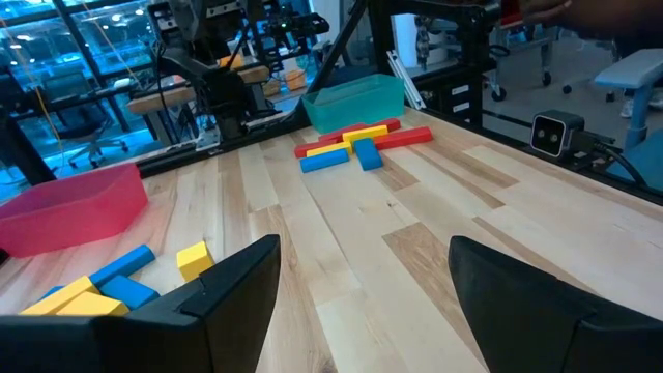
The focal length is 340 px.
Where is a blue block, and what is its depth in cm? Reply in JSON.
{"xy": [337, 156], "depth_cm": 45.2}
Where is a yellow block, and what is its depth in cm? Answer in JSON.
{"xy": [47, 307], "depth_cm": 28.3}
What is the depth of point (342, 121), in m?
0.601
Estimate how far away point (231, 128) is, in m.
0.666
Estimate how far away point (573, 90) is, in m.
2.158
